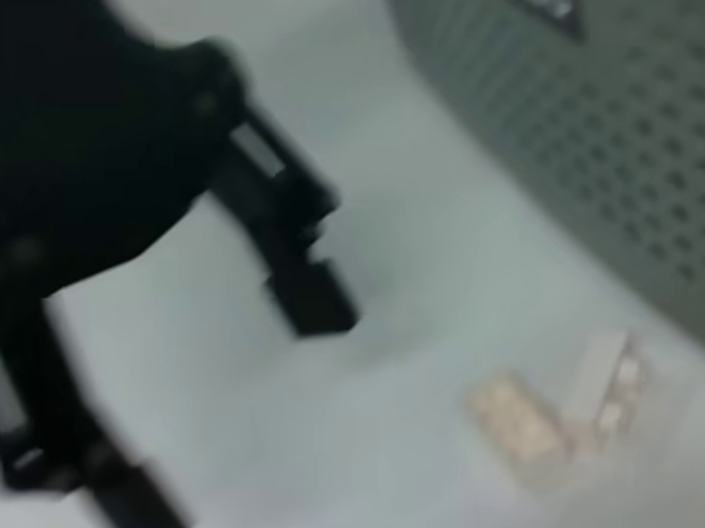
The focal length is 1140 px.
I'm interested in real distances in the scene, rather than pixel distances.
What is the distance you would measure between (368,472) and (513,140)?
0.355ft

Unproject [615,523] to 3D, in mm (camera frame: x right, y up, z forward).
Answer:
(65, -65, 290)

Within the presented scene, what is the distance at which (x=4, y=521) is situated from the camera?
0.346m

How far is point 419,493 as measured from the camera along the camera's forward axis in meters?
0.311

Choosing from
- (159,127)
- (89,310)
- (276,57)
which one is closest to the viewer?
(159,127)

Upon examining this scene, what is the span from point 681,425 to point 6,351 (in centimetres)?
17.5

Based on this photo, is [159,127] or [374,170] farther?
[374,170]

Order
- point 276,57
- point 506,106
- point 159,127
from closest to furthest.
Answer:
point 159,127 < point 506,106 < point 276,57

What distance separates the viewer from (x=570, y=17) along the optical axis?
0.873 ft

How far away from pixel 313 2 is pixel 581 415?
0.258 meters

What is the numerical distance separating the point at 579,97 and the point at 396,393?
4.07 inches

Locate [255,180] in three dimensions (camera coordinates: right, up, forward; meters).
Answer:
(-0.023, 0.020, 0.274)

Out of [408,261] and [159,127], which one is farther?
[408,261]

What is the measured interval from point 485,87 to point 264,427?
0.122 metres

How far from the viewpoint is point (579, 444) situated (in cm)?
30.5

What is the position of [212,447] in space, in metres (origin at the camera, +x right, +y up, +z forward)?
(-0.042, -0.056, 0.342)

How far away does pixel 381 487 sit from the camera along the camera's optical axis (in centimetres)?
31.6

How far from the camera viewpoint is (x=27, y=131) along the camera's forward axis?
207 mm

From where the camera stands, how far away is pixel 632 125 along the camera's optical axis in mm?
268

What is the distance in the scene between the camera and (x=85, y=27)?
0.210 metres

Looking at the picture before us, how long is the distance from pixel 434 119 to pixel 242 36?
12.0 cm

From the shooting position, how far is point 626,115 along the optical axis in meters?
0.268

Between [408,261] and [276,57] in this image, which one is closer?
[408,261]
